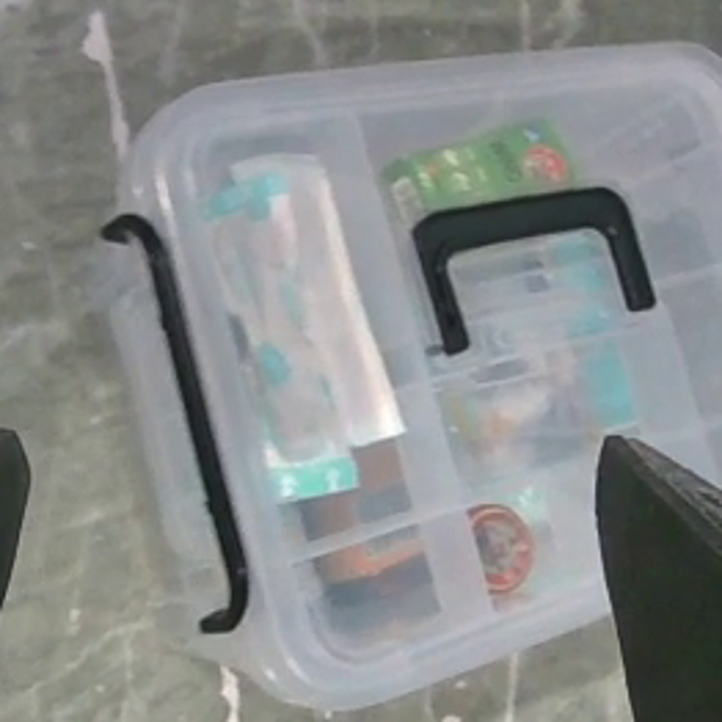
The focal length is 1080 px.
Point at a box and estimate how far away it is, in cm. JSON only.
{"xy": [398, 285], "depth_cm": 29.7}
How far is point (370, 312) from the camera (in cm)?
29.2
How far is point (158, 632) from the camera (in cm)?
37.9
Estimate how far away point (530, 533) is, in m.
0.301
